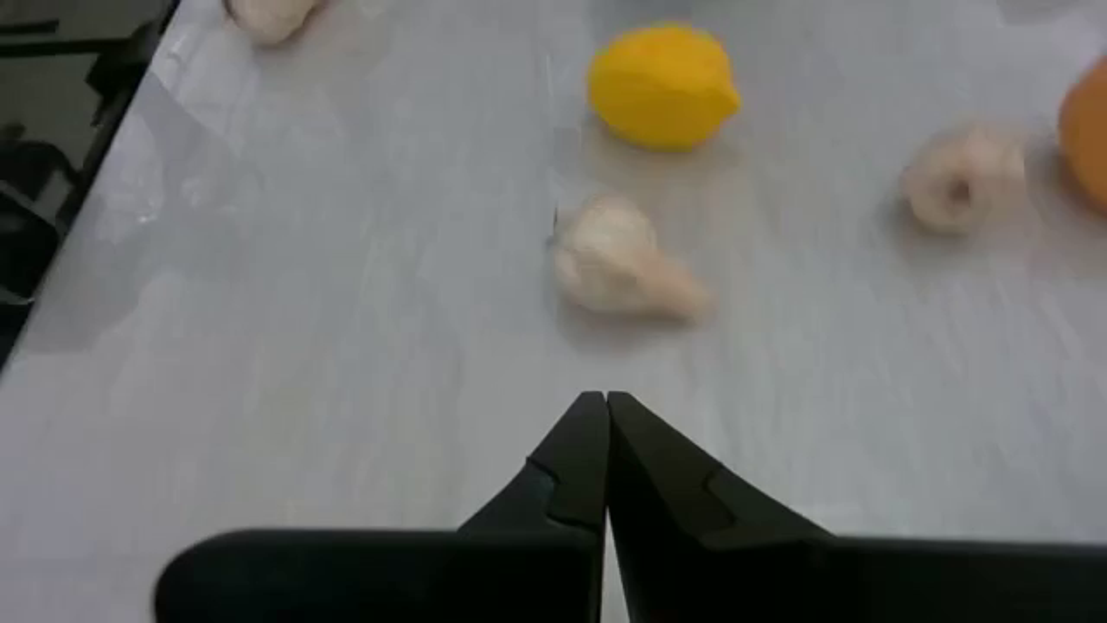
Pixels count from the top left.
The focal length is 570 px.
**Question:** Which side of the image would the garlic bulb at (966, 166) move toward on its way to the lemon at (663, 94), the left or the right? Format: JSON
**Answer:** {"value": "left"}

**Question:** Does the lemon span less than 3 inches in width? Format: JSON
**Answer:** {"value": true}

